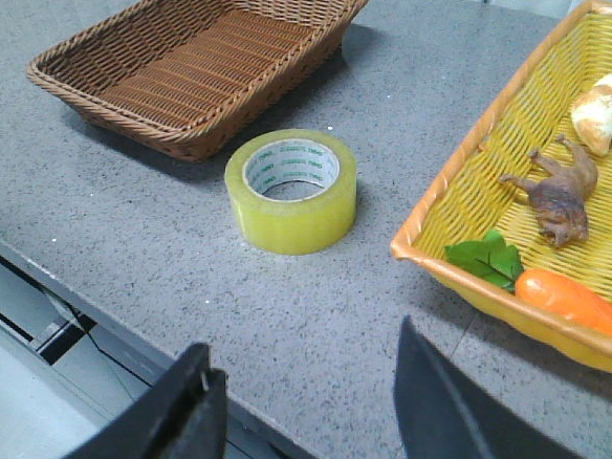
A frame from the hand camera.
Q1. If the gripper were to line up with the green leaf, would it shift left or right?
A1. right

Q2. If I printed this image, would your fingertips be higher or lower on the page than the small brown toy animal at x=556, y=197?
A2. lower

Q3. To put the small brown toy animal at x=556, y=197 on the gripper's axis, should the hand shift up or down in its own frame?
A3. down

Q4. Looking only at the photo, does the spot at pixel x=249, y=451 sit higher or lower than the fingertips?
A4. lower

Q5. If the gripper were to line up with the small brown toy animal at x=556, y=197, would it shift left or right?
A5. right

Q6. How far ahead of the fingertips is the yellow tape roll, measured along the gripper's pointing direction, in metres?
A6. 0.289 m

